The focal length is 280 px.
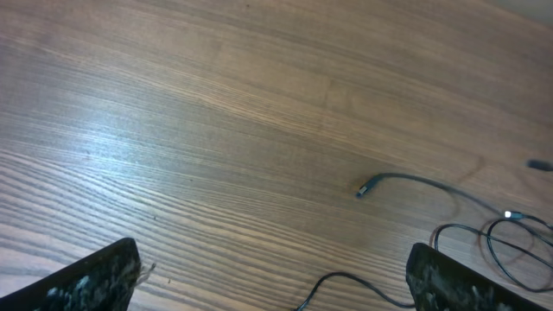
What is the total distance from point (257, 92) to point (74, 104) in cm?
22.1

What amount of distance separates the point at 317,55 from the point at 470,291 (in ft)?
1.296

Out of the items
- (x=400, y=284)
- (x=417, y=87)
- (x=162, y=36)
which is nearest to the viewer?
(x=400, y=284)

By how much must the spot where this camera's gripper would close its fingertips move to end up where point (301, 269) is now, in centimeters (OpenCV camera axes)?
(2.9, 9.8, 22.9)

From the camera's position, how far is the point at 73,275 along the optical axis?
6.6cm

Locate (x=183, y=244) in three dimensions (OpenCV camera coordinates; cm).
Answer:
(-10.3, 9.8, 30.8)

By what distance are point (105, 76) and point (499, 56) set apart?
2.076 ft

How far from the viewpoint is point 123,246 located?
8.6 cm

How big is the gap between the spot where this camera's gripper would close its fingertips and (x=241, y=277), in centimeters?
24.0

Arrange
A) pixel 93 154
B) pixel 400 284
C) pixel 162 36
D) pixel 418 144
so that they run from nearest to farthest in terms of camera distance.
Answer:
1. pixel 93 154
2. pixel 400 284
3. pixel 162 36
4. pixel 418 144

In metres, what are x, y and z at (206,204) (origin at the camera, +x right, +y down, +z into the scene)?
(-0.082, 0.055, 0.325)

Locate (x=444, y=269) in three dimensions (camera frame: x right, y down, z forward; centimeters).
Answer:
(4.6, 3.1, 7.6)

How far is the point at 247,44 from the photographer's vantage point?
0.399 m

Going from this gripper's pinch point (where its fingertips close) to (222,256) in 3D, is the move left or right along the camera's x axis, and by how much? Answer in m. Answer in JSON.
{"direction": "left", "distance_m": 0.060}

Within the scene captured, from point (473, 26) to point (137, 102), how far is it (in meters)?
0.577

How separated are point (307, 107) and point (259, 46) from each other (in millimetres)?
114

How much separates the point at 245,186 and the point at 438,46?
1.334 ft

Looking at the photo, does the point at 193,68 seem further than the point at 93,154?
Yes

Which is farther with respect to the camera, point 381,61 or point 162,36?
point 381,61

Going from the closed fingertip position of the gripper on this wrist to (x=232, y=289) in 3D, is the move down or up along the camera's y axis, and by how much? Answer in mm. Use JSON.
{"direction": "down", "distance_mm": 112}

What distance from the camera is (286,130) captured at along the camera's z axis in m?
0.372

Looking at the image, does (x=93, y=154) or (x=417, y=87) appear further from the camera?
(x=417, y=87)

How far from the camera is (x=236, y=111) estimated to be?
366 mm

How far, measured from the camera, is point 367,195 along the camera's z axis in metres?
0.367

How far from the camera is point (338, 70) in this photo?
41.7 cm

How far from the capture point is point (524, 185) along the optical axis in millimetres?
423

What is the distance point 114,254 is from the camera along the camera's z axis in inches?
3.18
